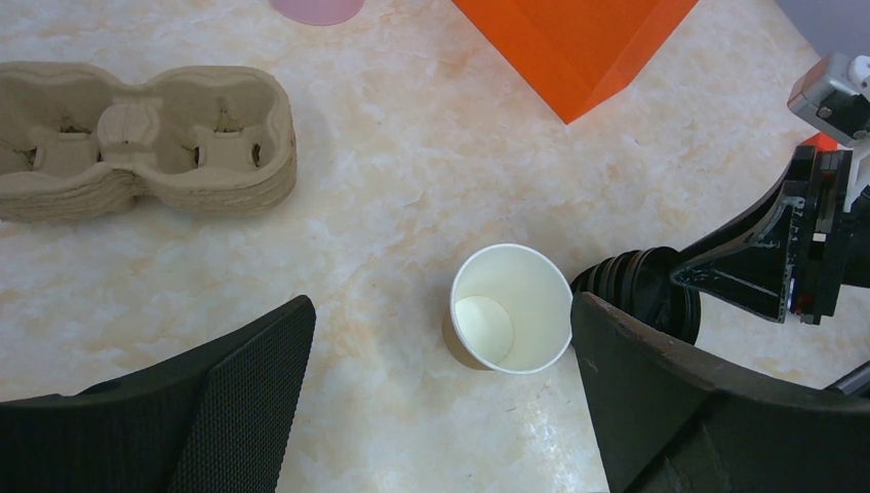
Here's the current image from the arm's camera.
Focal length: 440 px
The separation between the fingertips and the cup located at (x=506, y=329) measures 24.5 cm.
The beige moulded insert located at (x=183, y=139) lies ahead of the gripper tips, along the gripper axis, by 19.5 cm.
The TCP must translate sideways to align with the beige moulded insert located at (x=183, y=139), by 19.7 cm to the left.
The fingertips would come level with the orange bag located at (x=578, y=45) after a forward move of 33.5 cm.
